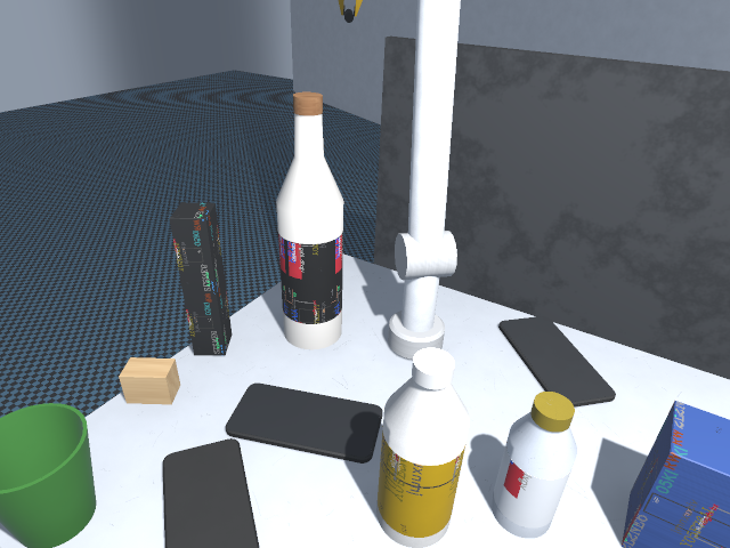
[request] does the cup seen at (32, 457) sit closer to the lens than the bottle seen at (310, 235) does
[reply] yes
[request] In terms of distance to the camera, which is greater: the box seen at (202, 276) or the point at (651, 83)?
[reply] the point at (651, 83)
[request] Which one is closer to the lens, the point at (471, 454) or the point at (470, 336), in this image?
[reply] the point at (471, 454)
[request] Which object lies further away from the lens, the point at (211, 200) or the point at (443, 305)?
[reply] the point at (211, 200)
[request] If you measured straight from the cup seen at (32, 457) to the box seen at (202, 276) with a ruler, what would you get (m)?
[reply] roughly 0.225m
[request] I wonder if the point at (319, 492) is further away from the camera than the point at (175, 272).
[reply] no
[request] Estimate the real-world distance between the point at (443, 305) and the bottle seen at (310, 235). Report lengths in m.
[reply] roughly 0.263m
